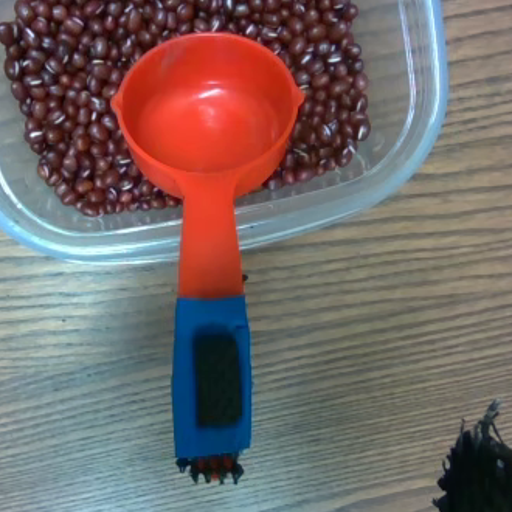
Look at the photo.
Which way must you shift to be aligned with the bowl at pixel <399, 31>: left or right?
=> Right.
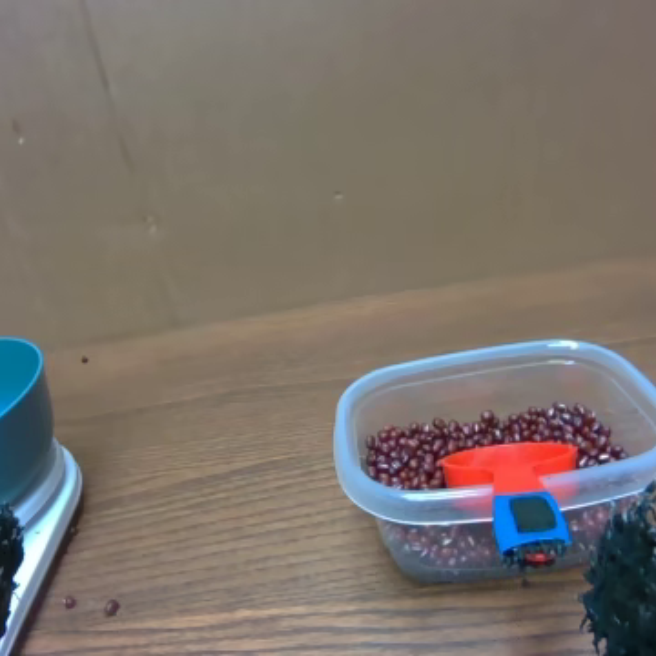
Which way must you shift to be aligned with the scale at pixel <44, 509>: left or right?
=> Left.
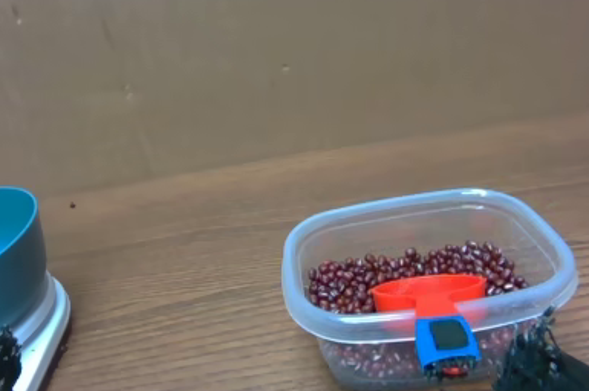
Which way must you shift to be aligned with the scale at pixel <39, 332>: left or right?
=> Left.
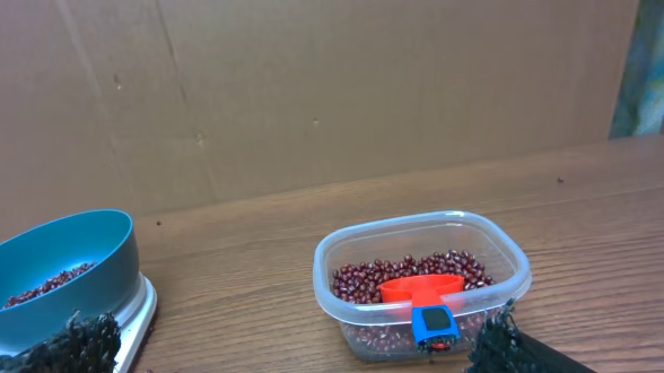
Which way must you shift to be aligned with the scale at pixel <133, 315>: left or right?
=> Left.
